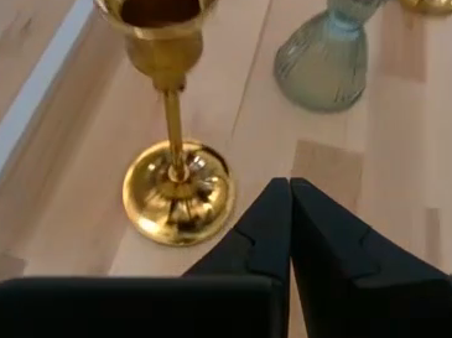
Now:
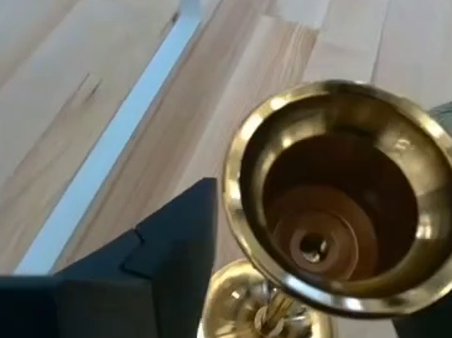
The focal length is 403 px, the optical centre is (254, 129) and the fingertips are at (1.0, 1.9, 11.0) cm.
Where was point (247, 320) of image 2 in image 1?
[163, 180]
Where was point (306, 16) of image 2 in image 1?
out of view
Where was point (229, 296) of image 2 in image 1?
[146, 170]
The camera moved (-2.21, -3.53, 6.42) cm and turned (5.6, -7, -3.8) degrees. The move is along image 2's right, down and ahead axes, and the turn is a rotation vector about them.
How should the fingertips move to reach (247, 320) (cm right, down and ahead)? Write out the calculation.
Same point in image 1: (163, 180)
Lens distortion: small
Corrected for the turn = (163, 180) rotated by (-5.6, 7, 3.8) degrees = (208, 215)
Parallax in y = 215 - 320 = -105 px
Pixels from centre = 215 - 129 = 86 px
Depth = (focal length * move down - pixels from centre * move ahead) / parallax = (403 * (-3.53) - 86 * 6.42) / (-105) = (-1422.59 - 552.12) / (-105) = -1974.71 / (-105) = 18.8 cm
Right of the camera = (x - centre x) * depth / focal length = (247 - 254) * 18.8 / 403 = -0.3 cm
Down from the camera = (y - centre y) * depth / focal length = (320 - 129) * 18.8 / 403 = 8.9 cm
Offset = (right, down, depth) - fingertips = (-0.3, 8.9, 18.8) - (1.0, 1.9, 11.0) = (-1.3, 7.0, 7.8) cm
If I closed now, would that point be between the fingertips? no
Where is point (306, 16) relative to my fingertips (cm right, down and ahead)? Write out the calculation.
Same point in image 1: out of view, so can't triangulate
Depth: about 32.1 cm
Right of the camera = (x - centre x) * depth / focal length = (306 - 254) * 32.1 / 403 = 4.1 cm
Down from the camera = (y - centre y) * depth / focal length = (16 - 129) * 32.1 / 403 = -9.0 cm
Offset = (right, down, depth) - fingertips = (4.1, -9.0, 32.1) - (1.0, 1.9, 11.0) = (3.1, -10.9, 21.1) cm
If I closed now, would that point be between the fingertips? no
